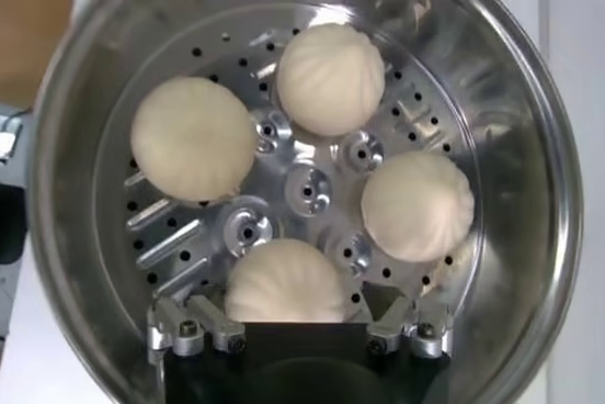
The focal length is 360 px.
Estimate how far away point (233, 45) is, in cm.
25.2
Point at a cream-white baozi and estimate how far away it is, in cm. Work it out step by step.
Location: (417, 195)
Opposite edges: (379, 167), (456, 245)
Apparent size = sqrt((456 - 379)^2 + (245 - 167)^2) = 110 px
True size ≈ 6.9 cm
Distance from the camera = focal length * true size / apparent size = 360 * 6.9 / 110 = 22.6 cm
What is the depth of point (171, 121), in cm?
19.0
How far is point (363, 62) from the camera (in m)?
0.217
